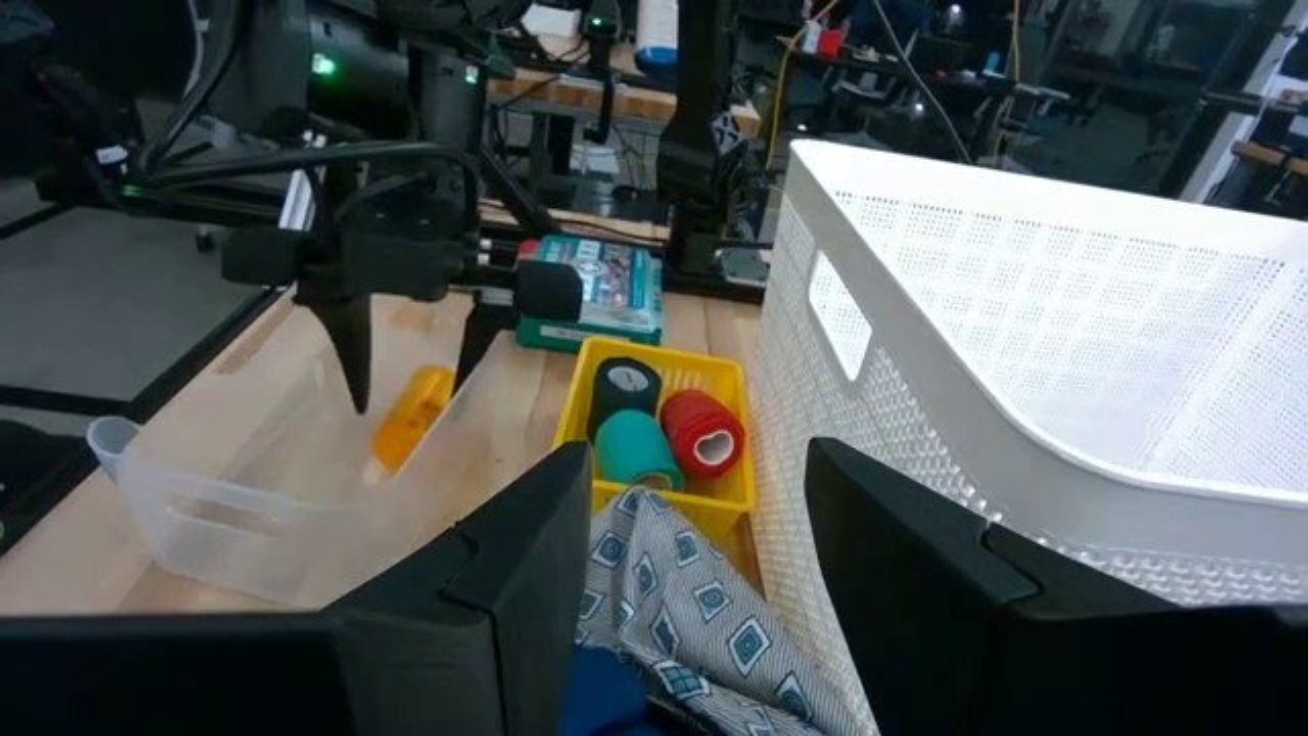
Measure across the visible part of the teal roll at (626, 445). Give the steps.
Real span ≈ 4.6 cm
Opposite edges: (597, 441), (670, 453)
Span in pixels = √((670 - 597)² + (453 - 441)²) = 74 px
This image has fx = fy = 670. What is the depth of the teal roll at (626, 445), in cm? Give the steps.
Distance = focal length × real span / span in pixels = 670 × 4.6 / 74 = 41.6 cm
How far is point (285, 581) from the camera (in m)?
0.326
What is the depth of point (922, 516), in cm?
7.7
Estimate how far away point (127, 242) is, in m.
2.195
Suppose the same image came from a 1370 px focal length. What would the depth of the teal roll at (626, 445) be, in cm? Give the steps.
Distance = focal length × real span / span in pixels = 1370 × 4.6 / 74 = 85.2 cm
